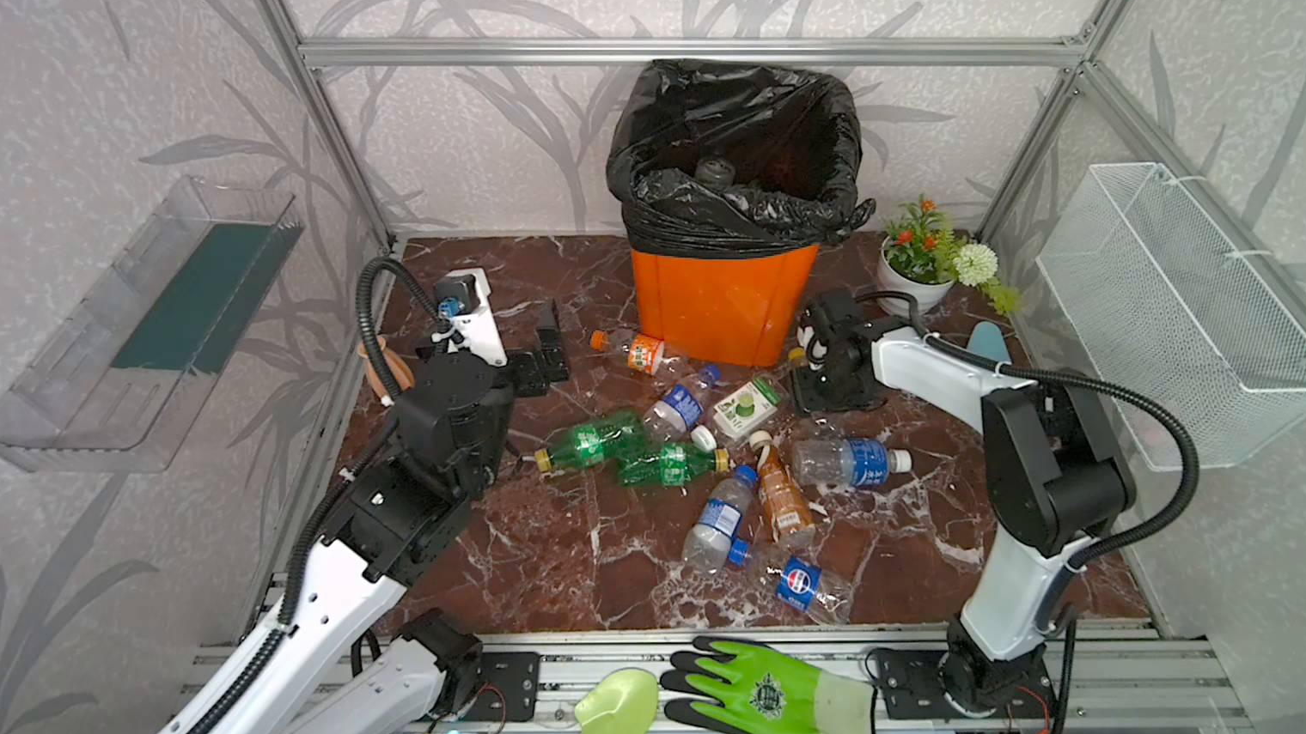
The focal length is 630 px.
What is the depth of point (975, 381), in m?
0.565
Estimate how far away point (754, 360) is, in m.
1.032
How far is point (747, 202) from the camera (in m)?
0.732
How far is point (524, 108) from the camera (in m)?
1.061
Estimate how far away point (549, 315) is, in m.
0.630
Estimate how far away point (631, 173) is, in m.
0.752
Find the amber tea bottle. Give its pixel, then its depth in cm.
(776, 482), 85.9 cm
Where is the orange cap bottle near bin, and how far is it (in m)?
(649, 355), 0.992 m
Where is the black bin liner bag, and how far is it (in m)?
(721, 160), 1.038 m
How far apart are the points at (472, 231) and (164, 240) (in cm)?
57.7
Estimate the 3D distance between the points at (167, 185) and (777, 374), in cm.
86.3
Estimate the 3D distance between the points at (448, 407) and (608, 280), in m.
0.710
